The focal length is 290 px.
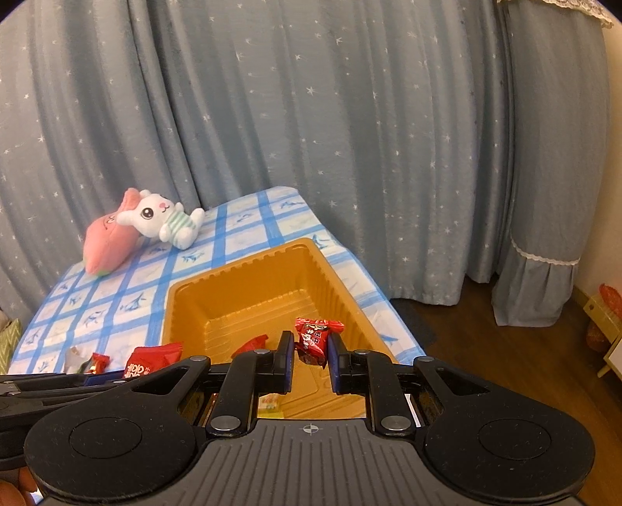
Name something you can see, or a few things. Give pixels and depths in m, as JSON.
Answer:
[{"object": "red wrapped candy", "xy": [316, 338], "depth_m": 0.137}, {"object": "wooden floor", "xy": [486, 350], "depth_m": 1.028}]

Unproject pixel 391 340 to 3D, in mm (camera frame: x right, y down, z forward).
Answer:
(90, 78, 307)

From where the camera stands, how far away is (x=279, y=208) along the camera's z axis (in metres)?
0.674

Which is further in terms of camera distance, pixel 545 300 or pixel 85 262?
pixel 545 300

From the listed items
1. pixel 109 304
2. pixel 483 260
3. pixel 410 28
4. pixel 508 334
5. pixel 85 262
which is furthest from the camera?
pixel 483 260

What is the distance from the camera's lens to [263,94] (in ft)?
2.347

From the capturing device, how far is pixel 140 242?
0.716 m

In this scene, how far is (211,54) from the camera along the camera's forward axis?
60.6 cm

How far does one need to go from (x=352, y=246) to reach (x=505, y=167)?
74.6cm

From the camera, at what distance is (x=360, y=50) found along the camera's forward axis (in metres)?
0.711

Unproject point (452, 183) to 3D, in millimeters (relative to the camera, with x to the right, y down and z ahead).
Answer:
(519, -313, 944)

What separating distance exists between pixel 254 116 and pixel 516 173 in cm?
99.0

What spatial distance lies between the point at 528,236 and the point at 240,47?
1.168m

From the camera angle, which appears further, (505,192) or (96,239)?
(505,192)

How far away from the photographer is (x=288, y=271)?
15.96 inches

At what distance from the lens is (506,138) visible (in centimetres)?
88.5

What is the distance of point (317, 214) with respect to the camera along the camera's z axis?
3.121 feet

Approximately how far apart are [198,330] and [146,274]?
279mm
